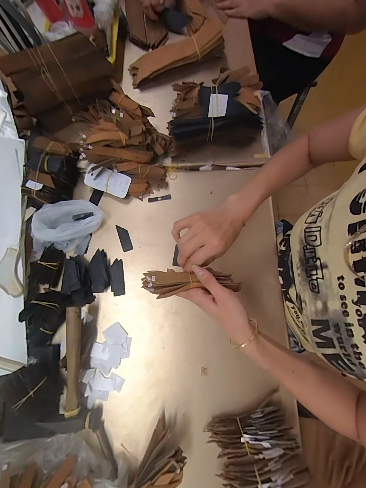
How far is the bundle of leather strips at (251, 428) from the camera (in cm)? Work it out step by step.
Endpoints: (208, 442), (284, 412)
True size ≈ 14.2 cm
Size in the image = sqrt((284 - 208)^2 + (442 - 412)^2) = 82 px
Focal length ≈ 200 px
Distance from the camera = focal length * true size / size in the image = 200 * 14.2 / 82 = 34.6 cm
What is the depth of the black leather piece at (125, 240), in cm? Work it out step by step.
Endpoints: (116, 225), (125, 252)
True size ≈ 6.5 cm
Size in the image = sqrt((125 - 116)^2 + (252 - 225)^2) = 28 px
Distance from the camera = focal length * true size / size in the image = 200 * 6.5 / 28 = 46.4 cm
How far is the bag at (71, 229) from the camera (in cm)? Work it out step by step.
Endpoints: (31, 221), (102, 221)
True size ≈ 15.3 cm
Size in the image = 102 - 31 = 71 px
Distance from the camera = focal length * true size / size in the image = 200 * 15.3 / 71 = 43.1 cm
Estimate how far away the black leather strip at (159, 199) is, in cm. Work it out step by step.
Endpoints: (147, 200), (171, 196)
True size ≈ 5.6 cm
Size in the image = sqrt((171 - 147)^2 + (200 - 196)^2) = 24 px
Distance from the camera = focal length * true size / size in the image = 200 * 5.6 / 24 = 46.7 cm
